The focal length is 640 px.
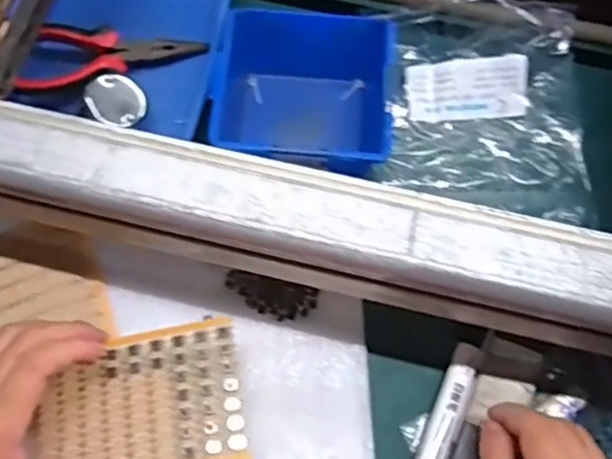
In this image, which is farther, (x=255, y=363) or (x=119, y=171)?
(x=255, y=363)

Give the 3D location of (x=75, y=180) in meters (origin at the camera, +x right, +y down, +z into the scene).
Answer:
(-0.123, -0.026, 0.338)

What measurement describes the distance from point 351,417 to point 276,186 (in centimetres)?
16.0

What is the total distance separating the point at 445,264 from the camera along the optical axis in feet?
1.08

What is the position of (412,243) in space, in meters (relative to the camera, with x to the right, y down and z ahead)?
(0.054, 0.007, 0.333)

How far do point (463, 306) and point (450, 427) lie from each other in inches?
3.63

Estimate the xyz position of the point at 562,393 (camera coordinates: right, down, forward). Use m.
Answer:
(0.165, 0.106, 0.420)

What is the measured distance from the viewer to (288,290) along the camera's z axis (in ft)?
1.39

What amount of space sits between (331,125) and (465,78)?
0.11 meters

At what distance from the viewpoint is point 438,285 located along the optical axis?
335 mm

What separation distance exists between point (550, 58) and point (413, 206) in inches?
8.89

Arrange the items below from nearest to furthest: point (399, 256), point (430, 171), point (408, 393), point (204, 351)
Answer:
point (399, 256), point (204, 351), point (408, 393), point (430, 171)

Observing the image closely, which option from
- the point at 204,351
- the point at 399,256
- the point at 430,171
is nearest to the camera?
the point at 399,256

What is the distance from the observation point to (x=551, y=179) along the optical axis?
0.49 meters

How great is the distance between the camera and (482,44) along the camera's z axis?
1.637 ft

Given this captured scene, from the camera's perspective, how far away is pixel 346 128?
496mm

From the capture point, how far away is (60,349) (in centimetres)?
33.7

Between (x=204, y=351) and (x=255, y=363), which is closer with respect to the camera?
(x=204, y=351)

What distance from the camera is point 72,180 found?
1.107 ft

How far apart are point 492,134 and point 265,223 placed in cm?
24.3

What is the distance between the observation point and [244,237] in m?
0.34

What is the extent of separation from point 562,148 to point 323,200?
251mm
